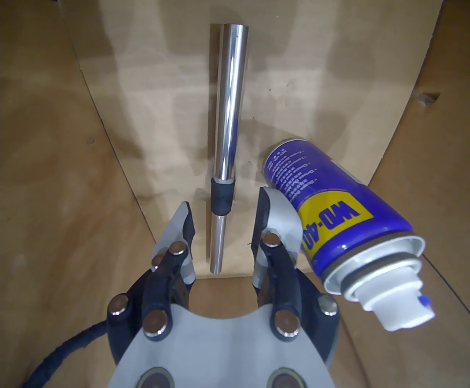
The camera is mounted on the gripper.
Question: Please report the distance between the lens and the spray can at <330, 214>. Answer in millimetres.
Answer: 83 millimetres

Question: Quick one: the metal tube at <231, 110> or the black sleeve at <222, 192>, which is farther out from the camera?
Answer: the black sleeve

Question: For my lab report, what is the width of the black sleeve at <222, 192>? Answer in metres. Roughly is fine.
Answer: 0.02 metres

